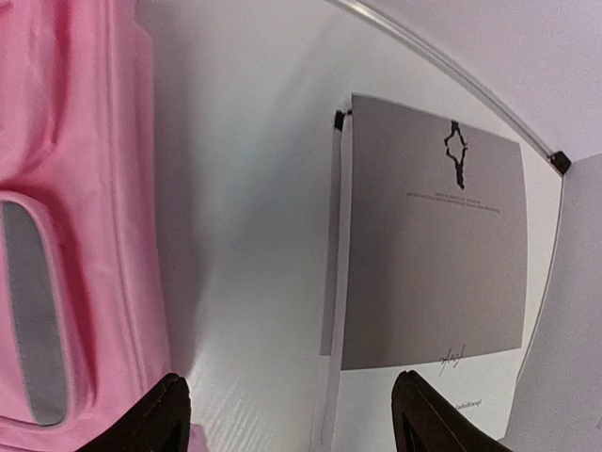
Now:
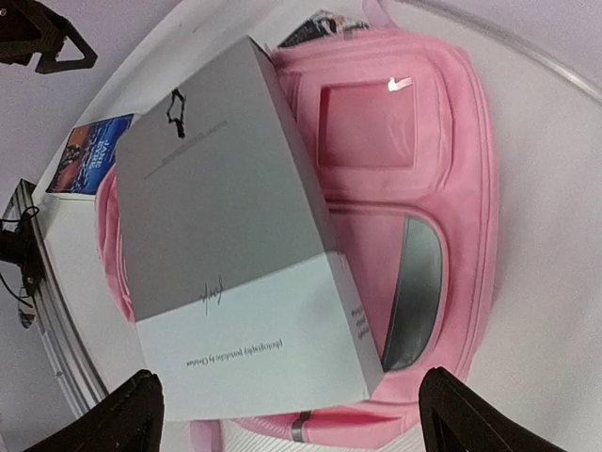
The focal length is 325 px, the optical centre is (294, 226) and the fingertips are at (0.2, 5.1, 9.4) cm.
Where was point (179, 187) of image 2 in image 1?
out of view
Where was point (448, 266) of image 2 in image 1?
[63, 268]
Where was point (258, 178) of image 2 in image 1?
out of view
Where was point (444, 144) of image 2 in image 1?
[36, 80]
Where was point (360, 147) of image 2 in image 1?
out of view
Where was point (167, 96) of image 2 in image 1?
out of view
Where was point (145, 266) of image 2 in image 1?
out of view
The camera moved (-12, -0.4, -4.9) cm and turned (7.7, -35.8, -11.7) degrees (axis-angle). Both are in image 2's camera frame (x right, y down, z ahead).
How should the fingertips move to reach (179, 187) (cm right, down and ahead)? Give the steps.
In image 1: out of view, so can't triangulate
Depth by eye ≈ 23.6 cm
Right of the camera ≈ -8.8 cm
Down from the camera ≈ -3.0 cm
From the fingertips = (right, down, depth) - fingertips = (-8.8, -3.0, 23.6) - (0.2, 5.1, 9.4) = (-9.0, -8.1, 14.2) cm
Between the fingers? no
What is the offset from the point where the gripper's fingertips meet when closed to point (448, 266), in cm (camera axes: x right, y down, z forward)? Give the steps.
In image 1: (63, 268)
Lens distortion: too large to triangulate
Depth by eye ≈ 19.5 cm
Right of the camera ≈ 10.1 cm
Down from the camera ≈ 2.6 cm
From the fingertips = (right, down, depth) - fingertips = (10.1, 2.6, 19.5) - (0.2, 5.1, 9.4) = (9.9, -2.5, 10.1) cm
Between the fingers? no
